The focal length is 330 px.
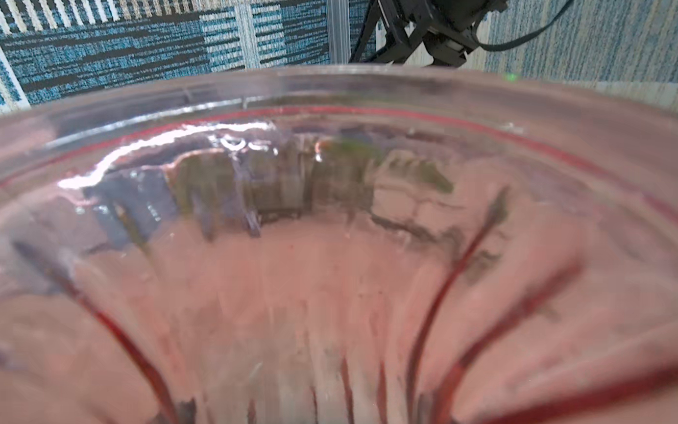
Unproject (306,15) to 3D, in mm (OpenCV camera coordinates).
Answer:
(-68, -365, 675)

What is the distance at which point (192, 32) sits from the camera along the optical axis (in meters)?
0.493

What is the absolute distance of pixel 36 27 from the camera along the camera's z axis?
34.6cm

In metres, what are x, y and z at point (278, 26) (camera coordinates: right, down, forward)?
(-0.115, -0.320, 0.621)

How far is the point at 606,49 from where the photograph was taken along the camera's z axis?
0.501 meters

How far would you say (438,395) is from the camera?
112 millimetres

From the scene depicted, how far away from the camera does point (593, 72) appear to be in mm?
519

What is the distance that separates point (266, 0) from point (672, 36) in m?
0.575

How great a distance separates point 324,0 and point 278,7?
13.3 centimetres

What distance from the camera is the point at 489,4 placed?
293mm

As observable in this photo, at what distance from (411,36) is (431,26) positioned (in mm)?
19

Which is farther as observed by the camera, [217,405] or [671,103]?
[671,103]

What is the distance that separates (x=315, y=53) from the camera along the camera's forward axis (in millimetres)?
717

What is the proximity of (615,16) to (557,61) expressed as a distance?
0.072m

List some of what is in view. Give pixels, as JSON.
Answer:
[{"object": "glass", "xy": [313, 277]}]

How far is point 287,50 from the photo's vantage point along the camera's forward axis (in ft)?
2.139
